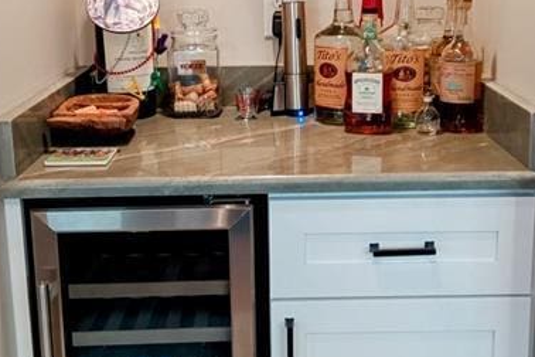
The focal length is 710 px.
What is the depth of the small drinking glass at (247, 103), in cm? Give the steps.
Edges: (245, 87), (246, 123)
Real span ≈ 8.6 cm
Apparent span = √((246 - 245)² + (123 - 87)²) = 36 px
Depth = focal length × real span / apparent span = 710 × 8.6 / 36 = 169.6 cm
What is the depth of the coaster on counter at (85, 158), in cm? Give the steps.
Edges: (43, 158), (115, 157)
Real span ≈ 13.7 cm
Apparent span = √((115 - 43)² + (158 - 157)²) = 72 px
Depth = focal length × real span / apparent span = 710 × 13.7 / 72 = 135.1 cm
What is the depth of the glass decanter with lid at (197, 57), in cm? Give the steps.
Edges: (191, 10), (195, 118)
Real span ≈ 26.5 cm
Apparent span = √((195 - 191)² + (118 - 10)²) = 108 px
Depth = focal length × real span / apparent span = 710 × 26.5 / 108 = 174.2 cm
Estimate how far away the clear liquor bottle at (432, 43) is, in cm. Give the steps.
Edges: (422, 5), (431, 87)
Real span ≈ 20.7 cm
Apparent span = √((431 - 422)² + (87 - 5)²) = 82 px
Depth = focal length × real span / apparent span = 710 × 20.7 / 82 = 179.2 cm
